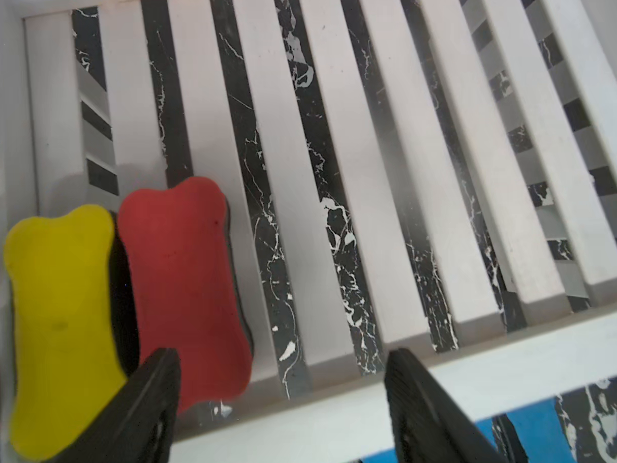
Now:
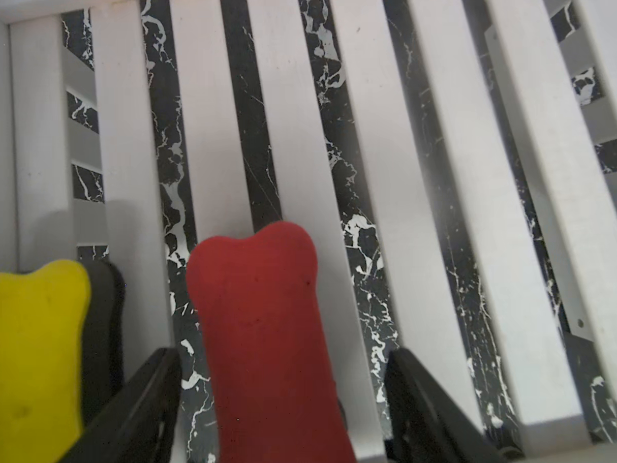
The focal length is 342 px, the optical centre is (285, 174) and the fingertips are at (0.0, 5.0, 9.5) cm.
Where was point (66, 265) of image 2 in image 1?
[92, 208]
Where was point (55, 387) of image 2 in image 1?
[87, 305]
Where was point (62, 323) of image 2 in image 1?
[91, 255]
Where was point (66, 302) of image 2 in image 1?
[94, 237]
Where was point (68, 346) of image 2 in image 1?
[98, 272]
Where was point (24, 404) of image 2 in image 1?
[61, 319]
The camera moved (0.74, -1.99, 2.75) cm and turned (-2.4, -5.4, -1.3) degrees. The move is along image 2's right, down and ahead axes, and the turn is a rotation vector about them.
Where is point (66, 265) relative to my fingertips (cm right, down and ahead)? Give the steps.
In image 1: (92, 208)
Lens distortion: small
With the camera's turn undone = (92, 208) rotated by (2.4, 5.4, 1.3) degrees = (132, 189)
Parallax in y = 189 − 265 = -76 px
Pixels from centre = 189 − 174 = 15 px
Depth = (focal length × move down − pixels from centre × move ahead) ÷ parallax = (342 × (-1.99) − 15 × 2.75) ÷ (-76) = (-680.58 − 41.25) ÷ (-76) = -721.83 ÷ (-76) = 9.5 cm
Right of the camera = (x − centre x) × depth ÷ focal length = (66 − 285) × 9.5 ÷ 342 = -6.1 cm
Down from the camera = (y − centre y) × depth ÷ focal length = (265 − 174) × 9.5 ÷ 342 = 2.5 cm
From the fingertips = (right, down, depth) − fingertips = (-6.1, 2.5, 9.5) − (0.0, 5.0, 9.5) = (-6.1, -2.5, 0.0) cm
Would closing now pinch that exact spot? no
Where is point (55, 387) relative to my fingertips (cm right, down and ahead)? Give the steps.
In image 1: (87, 305)
Lens distortion: small
With the camera's turn undone = (87, 305) rotated by (2.4, 5.4, 1.3) degrees = (128, 279)
Parallax in y = 279 − 387 = -108 px
Pixels from centre = 279 − 174 = 105 px
Depth = (focal length × move down − pixels from centre × move ahead) ÷ parallax = (342 × (-1.99) − 105 × 2.75) ÷ (-108) = (-680.58 − 288.75) ÷ (-108) = -969.33 ÷ (-108) = 9.0 cm
Right of the camera ≈ -6.1 cm
Down from the camera ≈ 5.3 cm
From the fingertips = (right, down, depth) − fingertips = (-6.1, 5.3, 9.0) − (0.0, 5.0, 9.5) = (-6.1, 0.3, -0.5) cm
Would closing now pinch that exact spot? no
